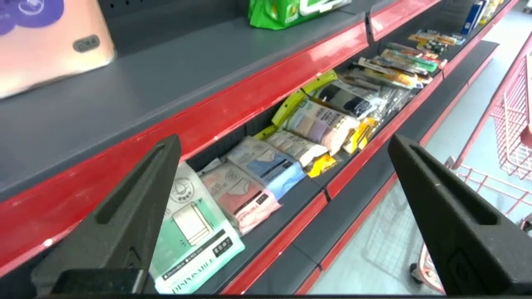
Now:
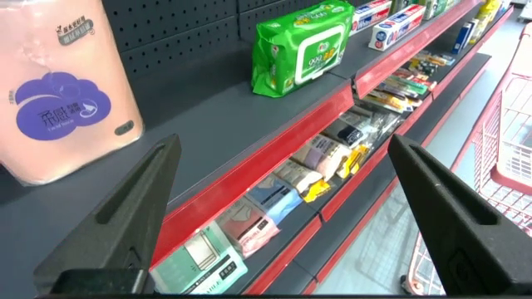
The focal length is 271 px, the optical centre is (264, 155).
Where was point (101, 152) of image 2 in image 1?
[57, 72]
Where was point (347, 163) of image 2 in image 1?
[355, 136]
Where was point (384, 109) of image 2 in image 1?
[392, 84]
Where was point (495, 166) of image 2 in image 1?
[525, 129]
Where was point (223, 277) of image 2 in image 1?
[217, 254]
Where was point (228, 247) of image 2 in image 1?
[223, 221]
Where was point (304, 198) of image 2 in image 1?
[308, 173]
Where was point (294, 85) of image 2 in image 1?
[299, 16]
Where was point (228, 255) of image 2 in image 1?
[222, 230]
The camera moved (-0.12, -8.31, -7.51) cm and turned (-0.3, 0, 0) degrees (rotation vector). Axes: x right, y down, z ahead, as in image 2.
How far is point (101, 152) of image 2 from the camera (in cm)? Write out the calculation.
Same point in image 1: (57, 72)
Lens distortion: small
Without the rotation = (57, 72) rotated by (0.3, 0, 0) degrees = (57, 70)
Parallax in y = 70 - 152 = -82 px
Pixels from centre = 70 - 155 = -85 px
Depth = (focal length × move down - pixels from centre × move ahead) / parallax = (271 × (-8.31) - (-85) × (-7.51)) / (-82) = (-2252.01 - 638.35) / (-82) = -2890.36 / (-82) = 35.2 cm
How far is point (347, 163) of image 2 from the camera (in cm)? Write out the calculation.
Same point in image 1: (355, 136)
Lens distortion: small
Without the rotation = (355, 136) rotated by (0.3, 0, 0) degrees = (355, 135)
Parallax in y = 135 - 163 = -28 px
Pixels from centre = 135 - 155 = -20 px
Depth = (focal length × move down - pixels from centre × move ahead) / parallax = (271 × (-8.31) - (-20) × (-7.51)) / (-28) = (-2252.01 - 150.2) / (-28) = -2402.21 / (-28) = 85.8 cm
